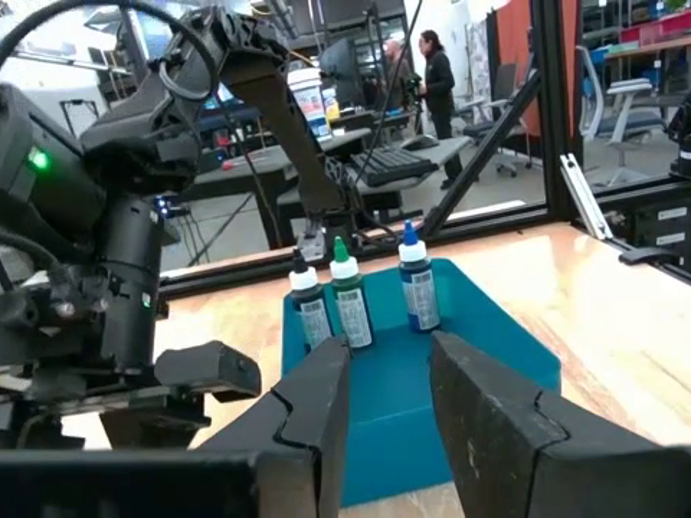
Which is nearer to the camera, would you say: the spot at pixel (360, 328) or the spot at pixel (317, 356)?
A) the spot at pixel (317, 356)
B) the spot at pixel (360, 328)
=> A
the spot at pixel (349, 281) or the spot at pixel (265, 187) nearer to camera
A) the spot at pixel (265, 187)
B) the spot at pixel (349, 281)
=> B
Would you say the spot at pixel (661, 311) or the spot at pixel (69, 360) is farther from the camera?
A) the spot at pixel (661, 311)
B) the spot at pixel (69, 360)
=> A
